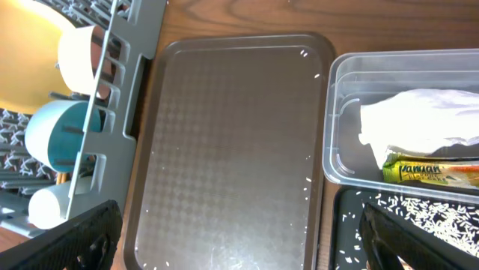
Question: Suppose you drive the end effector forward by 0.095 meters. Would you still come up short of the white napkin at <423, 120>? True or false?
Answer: True

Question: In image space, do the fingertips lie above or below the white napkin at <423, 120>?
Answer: In the photo, the fingertips are below the white napkin at <423, 120>.

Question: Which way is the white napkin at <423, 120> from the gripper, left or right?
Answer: Right, as far as I can tell.

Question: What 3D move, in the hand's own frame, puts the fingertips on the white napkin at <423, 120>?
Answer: It's 0.212 meters to the right, 0.029 meters down and 0.187 meters forward.

